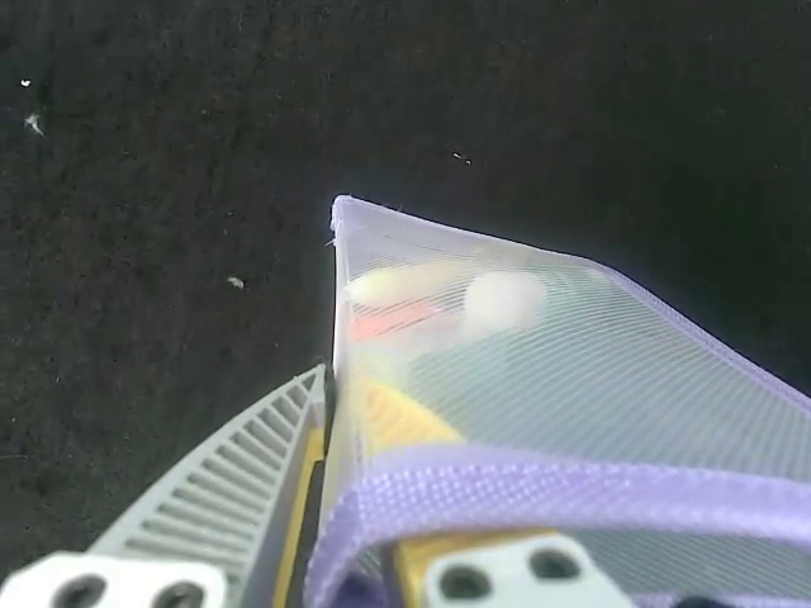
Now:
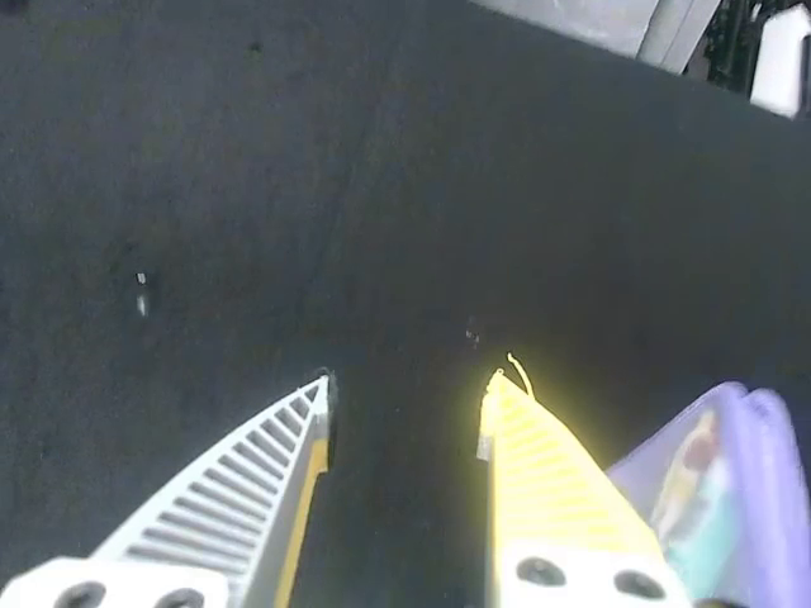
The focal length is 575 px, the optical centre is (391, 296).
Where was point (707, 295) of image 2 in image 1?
[774, 96]
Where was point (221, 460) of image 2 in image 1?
on the gripper
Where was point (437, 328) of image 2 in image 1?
[418, 147]
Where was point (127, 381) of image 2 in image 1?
[32, 220]
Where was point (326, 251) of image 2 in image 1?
[268, 40]
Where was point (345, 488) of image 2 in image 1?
[308, 339]
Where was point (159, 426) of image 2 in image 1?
[80, 272]
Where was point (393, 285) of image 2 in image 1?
[360, 88]
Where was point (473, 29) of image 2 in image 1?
out of view
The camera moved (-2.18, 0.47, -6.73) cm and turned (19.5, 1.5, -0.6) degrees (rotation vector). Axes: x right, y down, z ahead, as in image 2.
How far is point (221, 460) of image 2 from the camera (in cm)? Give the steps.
In image 1: it moves with the camera, so can't triangulate
Estimated depth: about 9.8 cm
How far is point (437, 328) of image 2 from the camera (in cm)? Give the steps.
In image 1: (418, 147)
Lens distortion: small
Corrected for the turn = (418, 147) rotated by (-19.5, -1.5, 0.6) degrees = (403, 346)
Disparity in x = 403 - 437 = -34 px
Pixels from centre = 403 - 391 = 12 px
Depth = (focal length * move right - pixels from centre * move ahead) / disparity = (575 * (-2.18) - 12 * (-6.73)) / (-34) = (-1253.5 - (-80.76)) / (-34) = -1172.74 / (-34) = 34.5 cm
